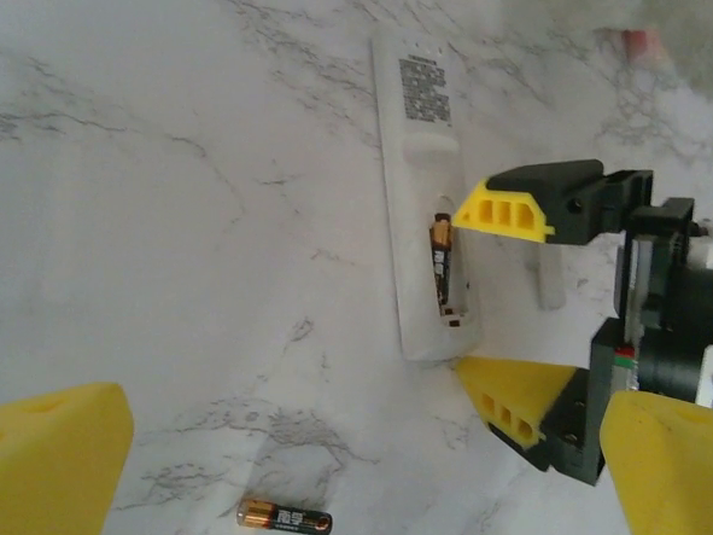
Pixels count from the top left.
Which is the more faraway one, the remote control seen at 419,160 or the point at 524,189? The remote control seen at 419,160.
